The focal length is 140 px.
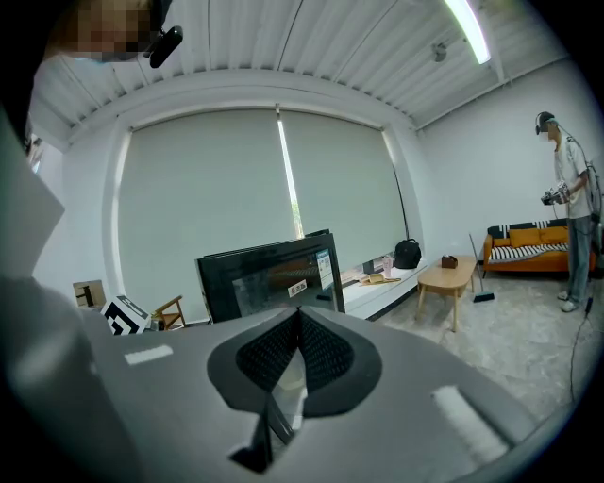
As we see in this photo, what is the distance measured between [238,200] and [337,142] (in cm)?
134.9

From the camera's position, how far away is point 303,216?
1356mm

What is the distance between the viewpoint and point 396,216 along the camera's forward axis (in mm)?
1809

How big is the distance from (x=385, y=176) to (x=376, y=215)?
2.140ft

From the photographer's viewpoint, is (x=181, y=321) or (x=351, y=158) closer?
(x=181, y=321)

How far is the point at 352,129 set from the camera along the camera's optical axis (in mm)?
1626

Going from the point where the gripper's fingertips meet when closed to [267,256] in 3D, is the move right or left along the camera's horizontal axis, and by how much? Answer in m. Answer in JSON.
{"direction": "left", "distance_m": 0.076}

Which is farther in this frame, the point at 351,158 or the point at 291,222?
the point at 351,158

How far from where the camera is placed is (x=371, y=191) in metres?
1.659

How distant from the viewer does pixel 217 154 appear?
1123 millimetres

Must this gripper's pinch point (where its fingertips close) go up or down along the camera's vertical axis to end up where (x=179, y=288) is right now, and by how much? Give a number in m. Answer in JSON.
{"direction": "down", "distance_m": 0.375}

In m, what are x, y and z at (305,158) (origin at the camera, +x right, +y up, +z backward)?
(0.062, 0.848, -1.389)

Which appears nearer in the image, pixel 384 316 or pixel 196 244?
pixel 196 244

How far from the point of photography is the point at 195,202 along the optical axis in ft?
3.485

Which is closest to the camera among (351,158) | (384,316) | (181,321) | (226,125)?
(181,321)

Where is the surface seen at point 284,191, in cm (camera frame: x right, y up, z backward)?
(-14.1, 44.2, -131.4)

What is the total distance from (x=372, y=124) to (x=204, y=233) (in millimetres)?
2652

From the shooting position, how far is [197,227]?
1.065 meters

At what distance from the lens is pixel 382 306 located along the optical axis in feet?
4.658

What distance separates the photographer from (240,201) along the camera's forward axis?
1.185m

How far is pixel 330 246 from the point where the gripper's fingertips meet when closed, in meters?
0.355

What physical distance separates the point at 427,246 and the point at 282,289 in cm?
237.0

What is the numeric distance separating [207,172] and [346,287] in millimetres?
1867

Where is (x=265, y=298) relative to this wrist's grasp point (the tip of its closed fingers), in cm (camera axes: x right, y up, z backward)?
(-8.2, -10.6, -25.1)

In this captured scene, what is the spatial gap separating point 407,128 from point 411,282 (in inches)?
102.41

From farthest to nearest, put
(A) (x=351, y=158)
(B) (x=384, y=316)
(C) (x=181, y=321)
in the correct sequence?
(A) (x=351, y=158)
(B) (x=384, y=316)
(C) (x=181, y=321)

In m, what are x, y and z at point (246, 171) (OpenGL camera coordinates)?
(-0.485, 0.623, -1.209)
